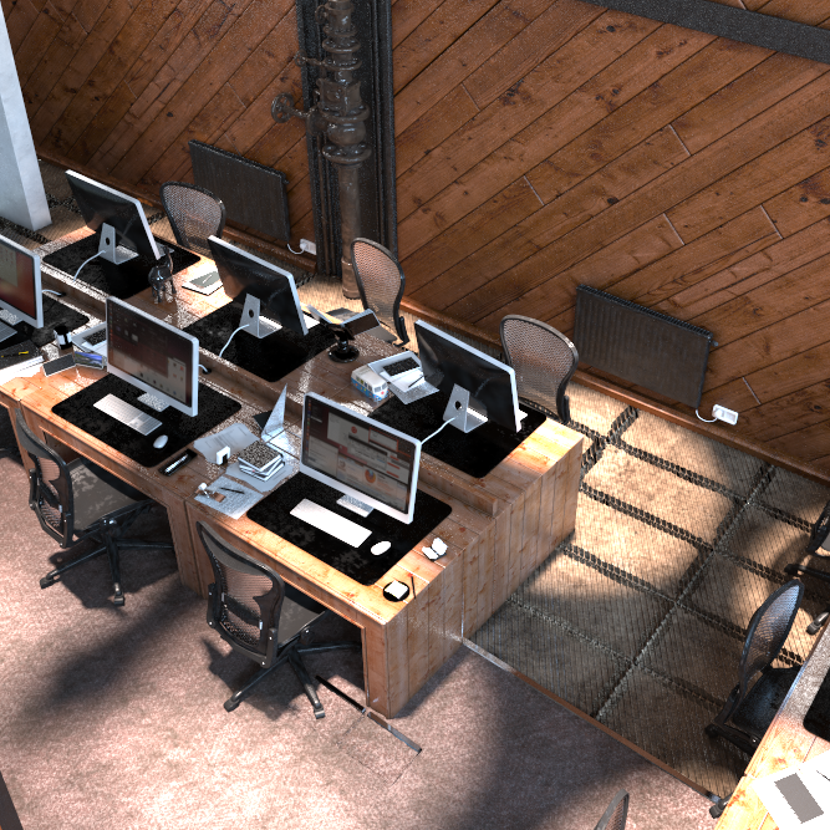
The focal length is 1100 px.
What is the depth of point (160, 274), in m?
7.133
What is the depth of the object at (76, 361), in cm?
657.2
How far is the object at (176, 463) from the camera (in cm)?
595.0
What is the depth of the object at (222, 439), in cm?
612.2
